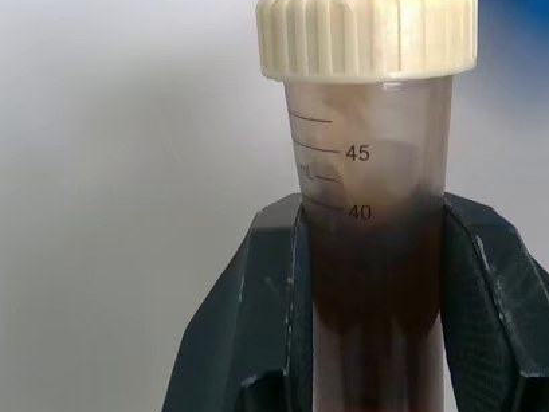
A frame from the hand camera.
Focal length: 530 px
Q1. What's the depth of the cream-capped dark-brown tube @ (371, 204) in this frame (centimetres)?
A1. 7.9 centimeters.

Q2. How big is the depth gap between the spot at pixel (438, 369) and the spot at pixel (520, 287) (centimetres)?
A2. 2.8 centimeters.

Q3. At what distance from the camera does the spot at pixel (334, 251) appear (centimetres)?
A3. 8.4 centimeters.

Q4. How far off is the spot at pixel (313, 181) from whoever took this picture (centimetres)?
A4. 8.3 centimeters.

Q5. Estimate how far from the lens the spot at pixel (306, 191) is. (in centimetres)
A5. 8.5 centimeters.

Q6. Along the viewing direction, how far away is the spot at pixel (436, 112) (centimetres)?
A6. 7.7 centimeters.

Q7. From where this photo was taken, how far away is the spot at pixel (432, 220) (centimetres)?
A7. 8.2 centimeters.

